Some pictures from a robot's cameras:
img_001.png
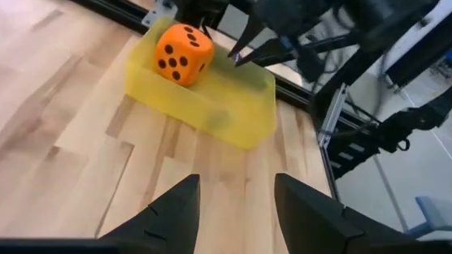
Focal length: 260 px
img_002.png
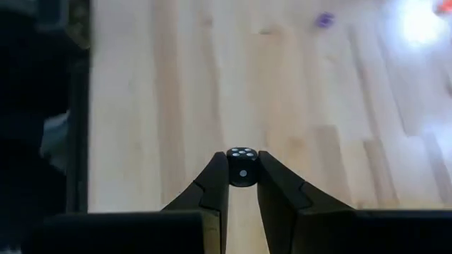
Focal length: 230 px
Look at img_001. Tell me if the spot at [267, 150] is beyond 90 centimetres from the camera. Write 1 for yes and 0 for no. 0
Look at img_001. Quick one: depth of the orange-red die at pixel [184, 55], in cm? 44 centimetres
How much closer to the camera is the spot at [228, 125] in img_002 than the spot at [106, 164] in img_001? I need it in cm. 6 centimetres
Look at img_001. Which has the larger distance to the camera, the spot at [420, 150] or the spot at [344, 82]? The spot at [420, 150]
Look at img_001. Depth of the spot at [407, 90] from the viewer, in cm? 389 centimetres
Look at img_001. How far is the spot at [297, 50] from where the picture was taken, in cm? 35 centimetres
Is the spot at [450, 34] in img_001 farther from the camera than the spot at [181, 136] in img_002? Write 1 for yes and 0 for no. 1
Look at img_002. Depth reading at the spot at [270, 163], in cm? 9 centimetres
